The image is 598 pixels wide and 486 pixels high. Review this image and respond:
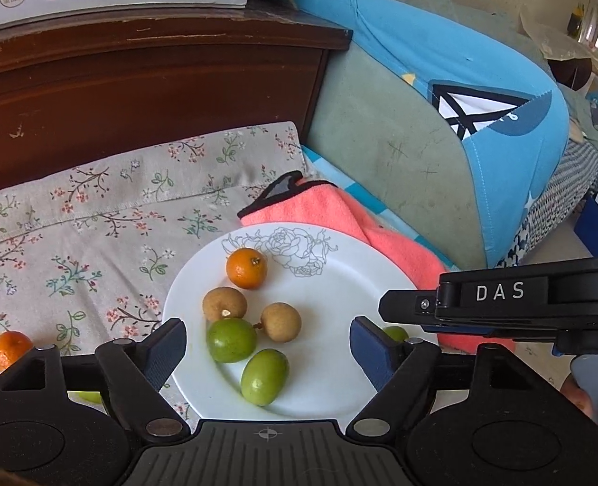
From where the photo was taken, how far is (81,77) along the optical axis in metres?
0.253

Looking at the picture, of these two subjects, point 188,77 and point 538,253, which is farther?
point 538,253

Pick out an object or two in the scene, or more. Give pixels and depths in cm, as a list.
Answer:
- flowered cloth (32, 253): 24.5 cm
- white plate (331, 276): 29.7 cm

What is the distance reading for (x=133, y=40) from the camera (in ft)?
0.824

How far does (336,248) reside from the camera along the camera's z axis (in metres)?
0.312

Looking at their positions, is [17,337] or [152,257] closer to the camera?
[17,337]

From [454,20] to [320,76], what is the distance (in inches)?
27.35

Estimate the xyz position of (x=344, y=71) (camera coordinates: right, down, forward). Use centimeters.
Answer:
(6.5, -22.9, 43.3)

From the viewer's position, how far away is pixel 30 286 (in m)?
0.221

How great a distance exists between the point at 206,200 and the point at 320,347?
0.647 ft

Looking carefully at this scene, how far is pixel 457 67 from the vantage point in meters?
0.311

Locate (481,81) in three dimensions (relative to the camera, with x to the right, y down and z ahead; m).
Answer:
(0.188, -0.161, 0.298)

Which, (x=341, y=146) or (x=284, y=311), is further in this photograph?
(x=341, y=146)

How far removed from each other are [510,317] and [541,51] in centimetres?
188.3

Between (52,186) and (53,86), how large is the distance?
0.094 m

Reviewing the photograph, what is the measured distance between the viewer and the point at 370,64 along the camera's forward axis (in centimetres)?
39.8

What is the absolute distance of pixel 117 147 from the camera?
0.326 m

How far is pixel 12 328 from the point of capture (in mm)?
190
